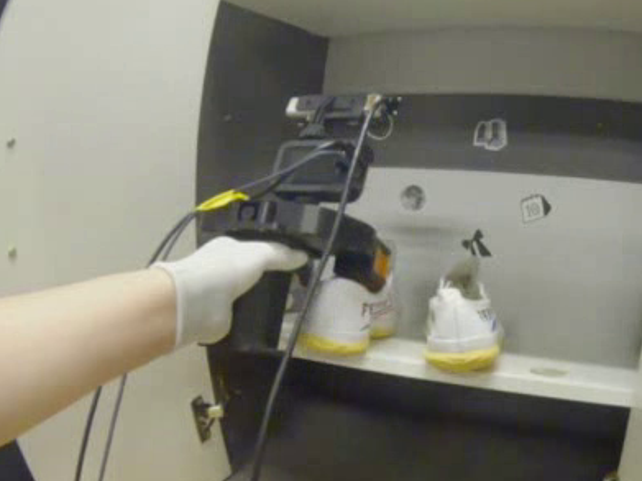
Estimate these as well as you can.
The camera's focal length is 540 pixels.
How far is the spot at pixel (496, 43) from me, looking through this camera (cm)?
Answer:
64.8 cm.
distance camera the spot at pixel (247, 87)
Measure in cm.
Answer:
63.7 cm.
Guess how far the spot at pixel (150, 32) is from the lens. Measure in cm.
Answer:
47.6 cm.
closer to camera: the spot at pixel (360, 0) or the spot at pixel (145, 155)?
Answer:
The spot at pixel (145, 155).
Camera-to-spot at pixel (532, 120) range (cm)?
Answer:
63.1 cm.
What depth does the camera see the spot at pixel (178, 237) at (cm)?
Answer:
54.4 cm.
